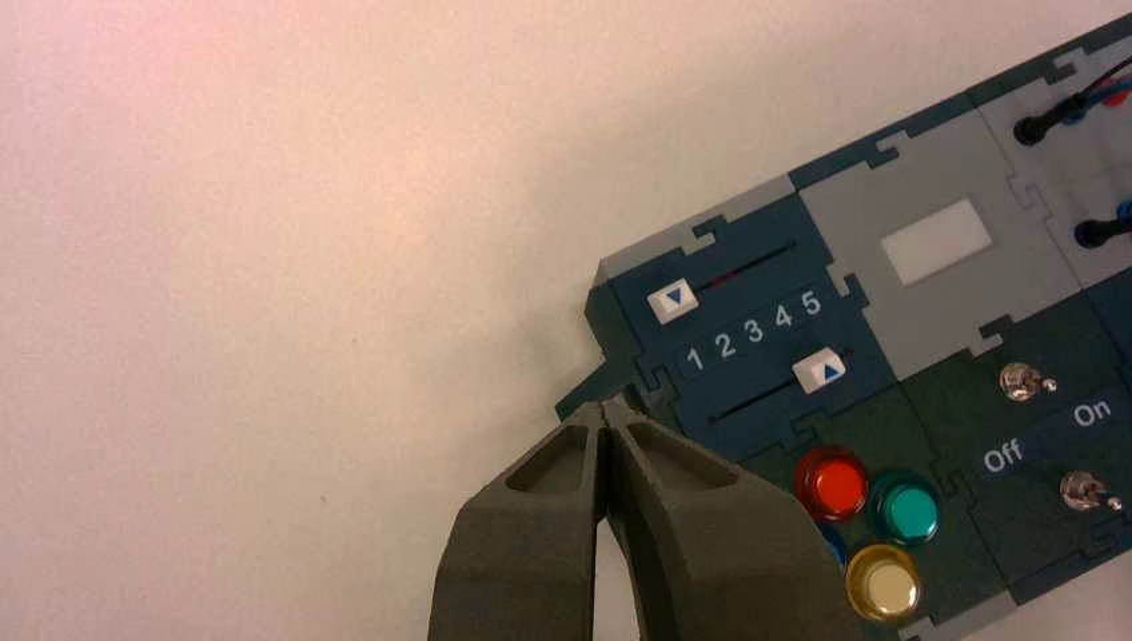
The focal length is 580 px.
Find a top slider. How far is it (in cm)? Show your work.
Pixel: (672, 301)
Edge pixels: (652, 311), (693, 291)
Size in the image = sqrt((693 - 652)^2 + (311 - 291)^2) = 46 px
Real size: about 1.9 cm
Distance = focal length * real size / size in the image = 580 * 1.9 / 46 = 24.0 cm
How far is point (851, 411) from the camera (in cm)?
25.9
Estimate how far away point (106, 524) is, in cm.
33.7
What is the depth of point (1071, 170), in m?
0.27
